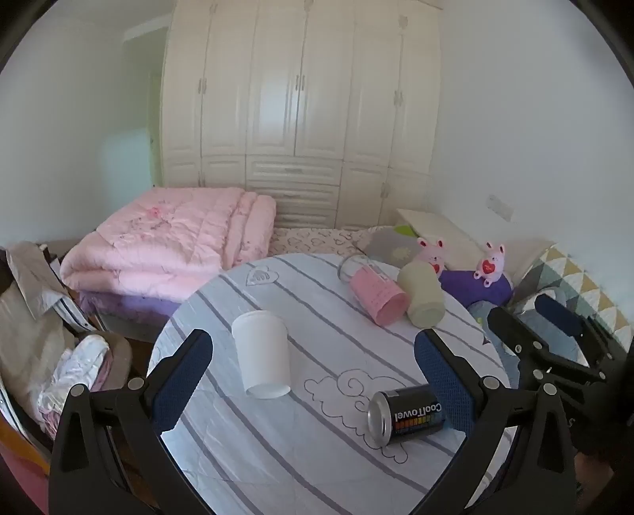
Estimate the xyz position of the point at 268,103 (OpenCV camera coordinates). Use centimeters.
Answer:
(-33.5, -121.1, 158.6)

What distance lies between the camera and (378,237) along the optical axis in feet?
4.461

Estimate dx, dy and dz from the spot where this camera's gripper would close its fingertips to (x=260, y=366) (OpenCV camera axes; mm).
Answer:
(-53, 76, 107)

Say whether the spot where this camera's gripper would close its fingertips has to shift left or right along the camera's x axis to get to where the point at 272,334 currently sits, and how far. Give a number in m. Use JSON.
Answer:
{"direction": "left", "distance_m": 0.045}

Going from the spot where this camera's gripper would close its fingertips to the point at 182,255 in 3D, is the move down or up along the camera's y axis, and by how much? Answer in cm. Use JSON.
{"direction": "up", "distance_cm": 5.4}

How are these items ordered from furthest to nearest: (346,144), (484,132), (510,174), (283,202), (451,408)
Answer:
(283,202) > (346,144) > (484,132) > (510,174) > (451,408)

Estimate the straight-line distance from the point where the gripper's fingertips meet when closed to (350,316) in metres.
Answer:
0.267

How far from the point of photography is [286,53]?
136.2cm

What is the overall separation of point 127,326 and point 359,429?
3.924 ft

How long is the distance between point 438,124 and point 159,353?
2.278m

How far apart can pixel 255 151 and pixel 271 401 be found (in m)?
1.890

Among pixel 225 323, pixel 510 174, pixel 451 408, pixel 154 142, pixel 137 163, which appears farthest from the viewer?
pixel 154 142

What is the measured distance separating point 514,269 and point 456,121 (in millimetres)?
1257

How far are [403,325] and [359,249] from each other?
1107 mm

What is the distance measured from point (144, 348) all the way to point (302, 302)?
106.5cm

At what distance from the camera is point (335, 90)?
1.548 m

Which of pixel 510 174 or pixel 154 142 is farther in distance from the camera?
pixel 154 142

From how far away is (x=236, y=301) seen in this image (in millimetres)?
390

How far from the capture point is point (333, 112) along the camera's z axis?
1645 millimetres

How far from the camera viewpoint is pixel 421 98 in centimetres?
154.9

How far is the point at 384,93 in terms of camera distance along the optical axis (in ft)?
5.096

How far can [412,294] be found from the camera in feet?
1.219

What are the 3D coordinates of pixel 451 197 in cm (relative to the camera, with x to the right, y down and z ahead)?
(105.4, -48.0, 159.0)

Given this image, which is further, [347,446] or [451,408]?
[347,446]

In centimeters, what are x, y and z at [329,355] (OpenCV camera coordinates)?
(2.4, 12.9, 31.5)

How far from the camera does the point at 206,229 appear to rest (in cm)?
98.7

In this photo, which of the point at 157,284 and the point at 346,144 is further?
the point at 346,144
